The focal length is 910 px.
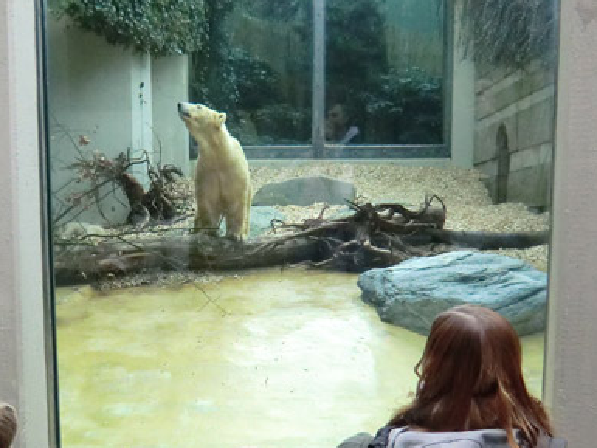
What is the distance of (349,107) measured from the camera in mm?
3623

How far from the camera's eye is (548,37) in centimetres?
322

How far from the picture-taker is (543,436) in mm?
1642

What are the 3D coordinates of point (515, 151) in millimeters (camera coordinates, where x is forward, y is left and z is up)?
(3401, -778, 260)

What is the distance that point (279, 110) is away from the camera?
363cm

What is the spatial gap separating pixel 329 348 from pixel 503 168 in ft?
3.13

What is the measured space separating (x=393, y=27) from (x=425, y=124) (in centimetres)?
39

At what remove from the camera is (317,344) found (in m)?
3.64

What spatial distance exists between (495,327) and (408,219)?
6.42ft

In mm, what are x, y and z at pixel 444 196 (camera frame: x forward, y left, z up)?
(3557, -550, 103)

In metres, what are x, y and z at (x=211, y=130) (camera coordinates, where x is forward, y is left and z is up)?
(3.61, 0.35, 0.37)

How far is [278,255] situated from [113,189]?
722 millimetres

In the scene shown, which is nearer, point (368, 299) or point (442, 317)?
point (442, 317)

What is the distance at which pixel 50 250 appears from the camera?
358 centimetres

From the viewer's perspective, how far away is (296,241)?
3723 mm

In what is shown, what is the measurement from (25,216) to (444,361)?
2121 mm

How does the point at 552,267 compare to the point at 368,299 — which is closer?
the point at 552,267

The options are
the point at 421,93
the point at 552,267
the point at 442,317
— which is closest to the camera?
the point at 442,317

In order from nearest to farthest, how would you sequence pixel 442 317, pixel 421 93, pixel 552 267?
pixel 442 317, pixel 552 267, pixel 421 93

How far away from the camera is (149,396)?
3.70 metres

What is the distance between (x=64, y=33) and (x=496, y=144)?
1.73m

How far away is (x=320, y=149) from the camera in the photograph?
363cm

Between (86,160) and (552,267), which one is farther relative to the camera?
(86,160)
